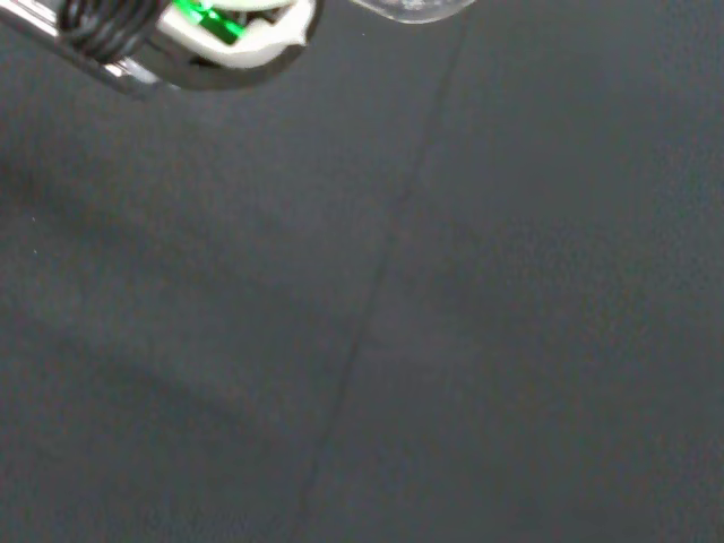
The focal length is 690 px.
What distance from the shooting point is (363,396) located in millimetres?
335

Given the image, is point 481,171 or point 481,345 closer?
point 481,345

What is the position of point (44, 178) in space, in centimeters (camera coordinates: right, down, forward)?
(-14.4, -4.3, 31.4)

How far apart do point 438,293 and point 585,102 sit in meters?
0.220

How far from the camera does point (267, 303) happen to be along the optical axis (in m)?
0.334

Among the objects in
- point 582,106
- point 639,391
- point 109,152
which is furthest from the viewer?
point 582,106

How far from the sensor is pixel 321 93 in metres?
0.405

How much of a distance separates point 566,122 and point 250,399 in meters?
0.307

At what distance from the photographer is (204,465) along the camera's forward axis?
292mm

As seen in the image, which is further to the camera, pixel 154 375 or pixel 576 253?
pixel 576 253

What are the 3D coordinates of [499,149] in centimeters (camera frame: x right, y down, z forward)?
(8.7, -8.0, 44.8)

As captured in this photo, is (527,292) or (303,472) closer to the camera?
(303,472)

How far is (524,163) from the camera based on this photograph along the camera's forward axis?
45.3 cm

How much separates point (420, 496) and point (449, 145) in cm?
21.4

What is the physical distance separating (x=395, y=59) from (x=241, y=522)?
294 mm

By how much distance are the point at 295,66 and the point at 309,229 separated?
0.107 meters

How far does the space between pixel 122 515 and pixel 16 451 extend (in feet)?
0.154

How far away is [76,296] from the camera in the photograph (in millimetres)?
299

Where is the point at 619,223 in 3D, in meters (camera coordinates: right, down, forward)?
(0.170, -0.033, 0.466)

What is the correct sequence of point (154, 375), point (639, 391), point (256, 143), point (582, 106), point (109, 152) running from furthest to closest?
1. point (582, 106)
2. point (639, 391)
3. point (256, 143)
4. point (109, 152)
5. point (154, 375)

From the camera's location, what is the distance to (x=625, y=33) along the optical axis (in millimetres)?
565

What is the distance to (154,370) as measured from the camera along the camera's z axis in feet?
0.983

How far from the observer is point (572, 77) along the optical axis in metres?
0.511
